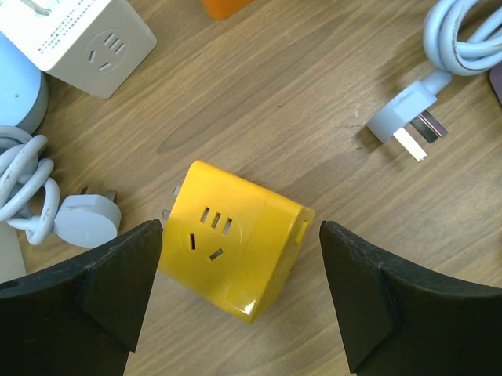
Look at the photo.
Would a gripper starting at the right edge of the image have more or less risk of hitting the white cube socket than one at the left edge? Less.
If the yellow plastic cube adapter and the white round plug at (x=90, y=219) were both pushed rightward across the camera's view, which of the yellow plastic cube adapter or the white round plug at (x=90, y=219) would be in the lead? The yellow plastic cube adapter.
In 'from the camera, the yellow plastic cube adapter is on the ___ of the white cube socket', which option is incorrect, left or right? Left.
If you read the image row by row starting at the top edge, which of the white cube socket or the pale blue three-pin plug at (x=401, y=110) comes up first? The white cube socket.
